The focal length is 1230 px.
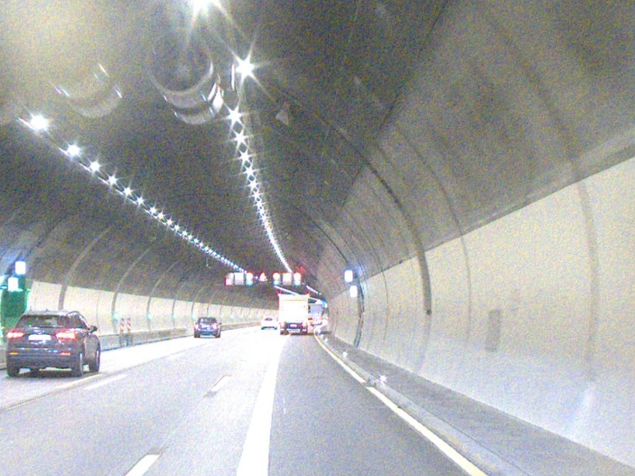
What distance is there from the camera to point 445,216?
2583cm

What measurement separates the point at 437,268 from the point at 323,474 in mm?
17452

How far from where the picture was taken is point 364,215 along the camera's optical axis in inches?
1599

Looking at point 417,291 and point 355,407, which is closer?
point 355,407

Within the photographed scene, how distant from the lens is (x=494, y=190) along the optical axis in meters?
20.2

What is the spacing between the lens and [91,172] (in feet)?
173

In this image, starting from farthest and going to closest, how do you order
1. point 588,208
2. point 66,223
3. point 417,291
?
point 66,223 → point 417,291 → point 588,208

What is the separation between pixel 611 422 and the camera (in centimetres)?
1329

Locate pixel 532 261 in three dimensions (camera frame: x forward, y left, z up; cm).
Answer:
(1857, -324, -35)

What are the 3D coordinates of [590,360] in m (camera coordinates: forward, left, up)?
(14.85, -3.31, -1.43)

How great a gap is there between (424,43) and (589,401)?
6.23 m

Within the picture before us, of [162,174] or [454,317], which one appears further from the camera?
[162,174]

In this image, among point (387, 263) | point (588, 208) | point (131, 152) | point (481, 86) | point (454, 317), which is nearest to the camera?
point (588, 208)

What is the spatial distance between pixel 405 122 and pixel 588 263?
9109mm

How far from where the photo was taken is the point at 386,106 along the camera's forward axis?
24105mm

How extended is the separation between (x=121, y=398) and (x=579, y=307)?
10.6 meters

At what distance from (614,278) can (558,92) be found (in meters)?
2.15

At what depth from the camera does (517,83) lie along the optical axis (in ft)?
51.5

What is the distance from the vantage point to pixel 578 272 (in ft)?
52.0

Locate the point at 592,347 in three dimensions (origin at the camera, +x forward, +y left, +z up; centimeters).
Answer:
(1491, -334, -127)

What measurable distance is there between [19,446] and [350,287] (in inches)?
1759

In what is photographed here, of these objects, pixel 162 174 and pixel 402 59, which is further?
pixel 162 174

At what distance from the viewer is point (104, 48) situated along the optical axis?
97.5 feet
